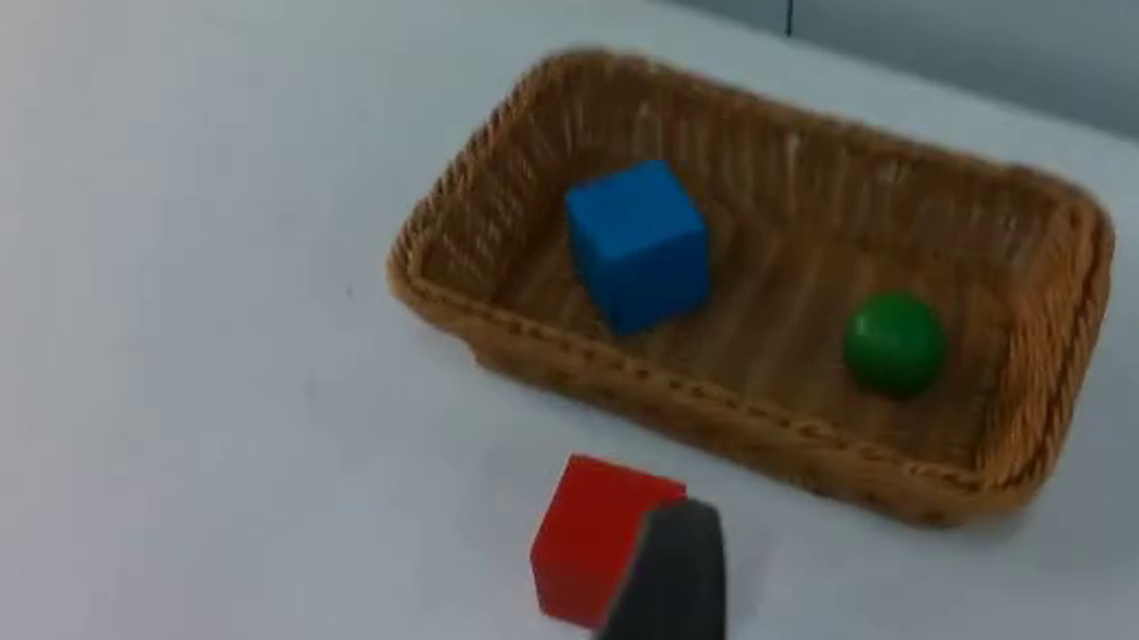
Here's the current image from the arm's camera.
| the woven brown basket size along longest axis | 29.5 centimetres. |
